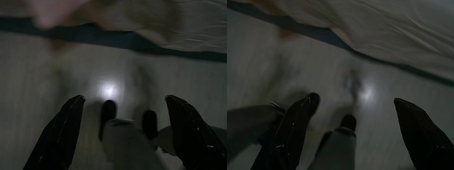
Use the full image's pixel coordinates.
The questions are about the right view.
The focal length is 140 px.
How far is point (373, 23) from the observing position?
0.286 meters

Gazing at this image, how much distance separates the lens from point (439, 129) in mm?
74

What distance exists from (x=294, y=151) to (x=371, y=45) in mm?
324

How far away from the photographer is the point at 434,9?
0.773 feet

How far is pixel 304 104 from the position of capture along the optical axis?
0.324 feet

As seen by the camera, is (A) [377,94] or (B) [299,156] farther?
(A) [377,94]

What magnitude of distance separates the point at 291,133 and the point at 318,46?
24.35 inches

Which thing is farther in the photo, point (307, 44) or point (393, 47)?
point (307, 44)

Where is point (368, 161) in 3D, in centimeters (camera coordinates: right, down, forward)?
(12.4, 34.4, 62.8)

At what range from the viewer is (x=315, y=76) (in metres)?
0.656

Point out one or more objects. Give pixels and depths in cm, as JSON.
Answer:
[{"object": "hanging sheet", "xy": [393, 31], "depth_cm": 28.7}]

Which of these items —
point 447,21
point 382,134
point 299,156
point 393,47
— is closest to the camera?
point 299,156

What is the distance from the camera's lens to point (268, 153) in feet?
0.208

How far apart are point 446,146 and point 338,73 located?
0.589 meters

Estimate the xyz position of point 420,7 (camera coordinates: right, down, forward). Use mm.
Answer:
(133, -126, 239)

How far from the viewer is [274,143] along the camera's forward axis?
67 mm

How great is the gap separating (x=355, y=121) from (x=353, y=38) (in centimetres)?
38.6

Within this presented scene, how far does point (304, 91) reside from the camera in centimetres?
65.9
